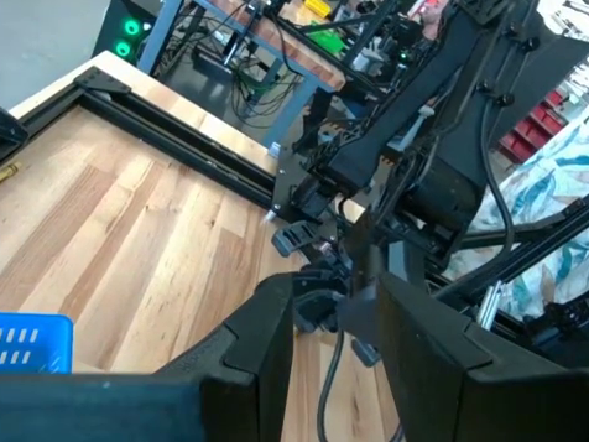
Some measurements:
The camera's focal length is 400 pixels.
1. The spot at (220, 61) vs the spot at (432, 261): is the first one nearer the camera?
No
2. I want to know how far the spot at (246, 286) is from the spot at (432, 261). Report lengths in cm. Digits only.
24.4
3. Looking at this photo, what's the depth of the spot at (64, 21) (cm)? Digits only.
238.5
4. What depth does the camera see the spot at (246, 286) at (cm)? Digits only.
50.6
5. What distance is the spot at (9, 284) from the camera at (cm)? Digits only.
34.4
6. I want to know how far the spot at (571, 206) is from the camera. Report lengths in cm. Digits only.
63.6
